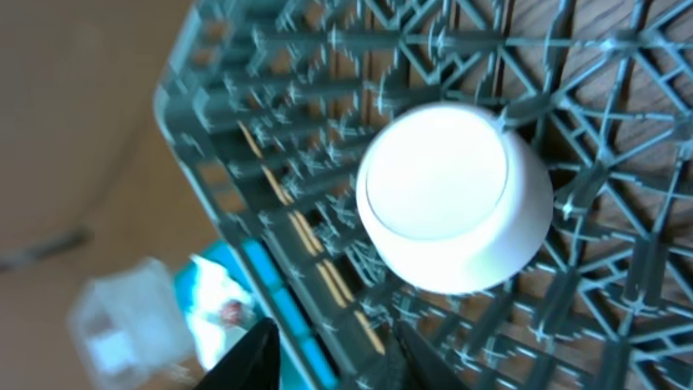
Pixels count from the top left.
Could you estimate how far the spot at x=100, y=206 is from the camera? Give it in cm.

About 86.0 centimeters

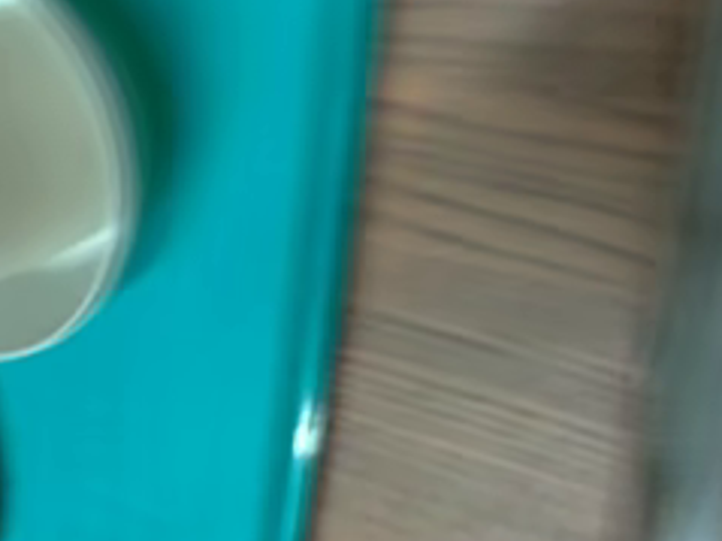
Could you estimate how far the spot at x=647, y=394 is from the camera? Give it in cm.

About 26.9 centimeters

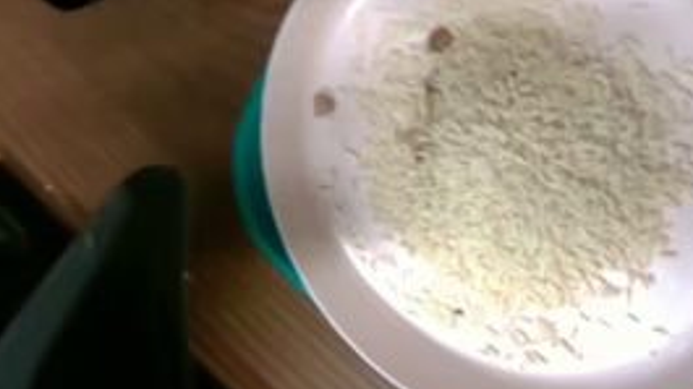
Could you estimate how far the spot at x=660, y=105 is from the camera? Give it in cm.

About 26.0 centimeters

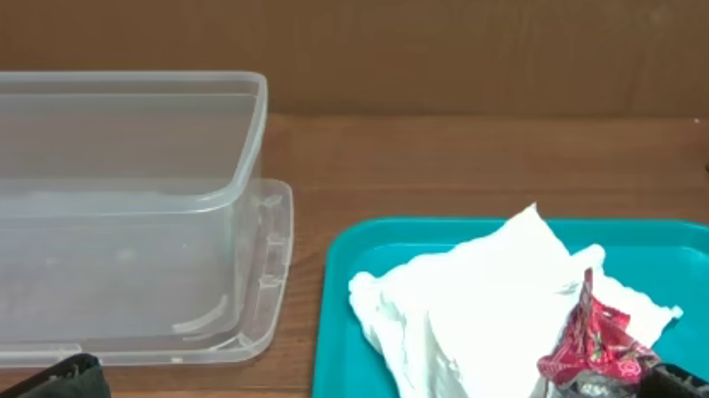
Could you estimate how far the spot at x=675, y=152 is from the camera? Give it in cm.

About 54.2 centimeters

